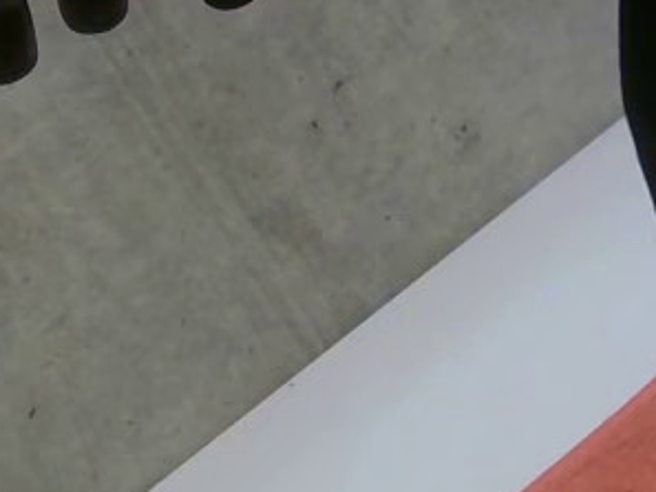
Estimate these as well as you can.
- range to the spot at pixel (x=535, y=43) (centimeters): 79.0
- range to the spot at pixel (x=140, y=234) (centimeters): 64.7
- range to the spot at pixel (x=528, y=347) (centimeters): 46.4
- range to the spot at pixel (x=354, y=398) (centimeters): 55.0
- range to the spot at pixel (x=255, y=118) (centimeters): 68.8
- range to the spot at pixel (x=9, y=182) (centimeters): 61.3
